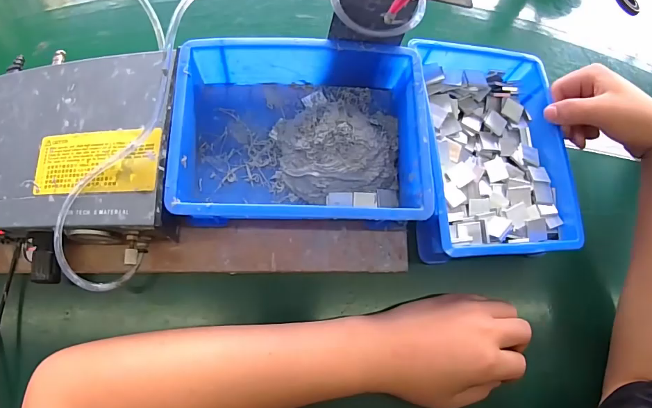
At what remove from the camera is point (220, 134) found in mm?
363

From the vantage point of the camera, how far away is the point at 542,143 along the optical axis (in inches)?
14.84

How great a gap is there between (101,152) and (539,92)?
39.8 centimetres

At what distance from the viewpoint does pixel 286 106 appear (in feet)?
1.23

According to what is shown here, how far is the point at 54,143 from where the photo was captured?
0.29 metres

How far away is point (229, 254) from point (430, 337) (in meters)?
0.17

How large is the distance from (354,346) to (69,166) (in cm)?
25.4

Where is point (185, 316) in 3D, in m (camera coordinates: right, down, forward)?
(-0.118, 0.092, 0.334)

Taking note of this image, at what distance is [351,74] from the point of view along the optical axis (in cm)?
36.6

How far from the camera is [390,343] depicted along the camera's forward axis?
29.6 cm

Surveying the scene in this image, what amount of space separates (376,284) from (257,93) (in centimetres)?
20.0

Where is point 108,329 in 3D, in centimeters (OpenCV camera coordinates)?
(-18.4, 10.1, 31.6)

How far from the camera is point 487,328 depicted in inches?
12.26

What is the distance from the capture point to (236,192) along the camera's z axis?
35.3 centimetres

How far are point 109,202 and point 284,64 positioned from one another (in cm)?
18.1

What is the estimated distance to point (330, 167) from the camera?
34.7 cm

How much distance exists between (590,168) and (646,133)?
0.460 ft

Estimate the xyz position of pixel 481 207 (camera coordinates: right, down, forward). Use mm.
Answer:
(139, 0, 366)
